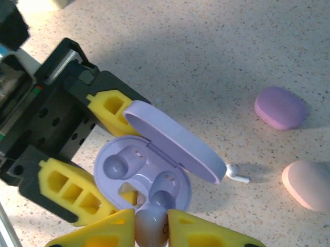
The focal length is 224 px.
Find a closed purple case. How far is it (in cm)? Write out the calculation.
Position in the image: (280, 108)
Edges: (259, 94), (301, 122)
Size in the image = sqrt((301 - 259)^2 + (122 - 94)^2) = 50 px
Real size ≈ 5.8 cm
Depth = focal length * real size / size in the image = 224 * 5.8 / 50 = 26.0 cm
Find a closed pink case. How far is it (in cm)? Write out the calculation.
Position in the image: (310, 184)
Edges: (305, 161), (305, 207)
Size in the image = 207 - 161 = 46 px
Real size ≈ 5.1 cm
Depth = focal length * real size / size in the image = 224 * 5.1 / 46 = 24.8 cm
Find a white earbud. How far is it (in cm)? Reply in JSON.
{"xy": [232, 172], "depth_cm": 27.1}
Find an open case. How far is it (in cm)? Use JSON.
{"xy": [137, 170], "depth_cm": 12.5}
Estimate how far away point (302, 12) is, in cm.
31.8
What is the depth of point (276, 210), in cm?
26.1
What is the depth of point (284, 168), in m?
0.271
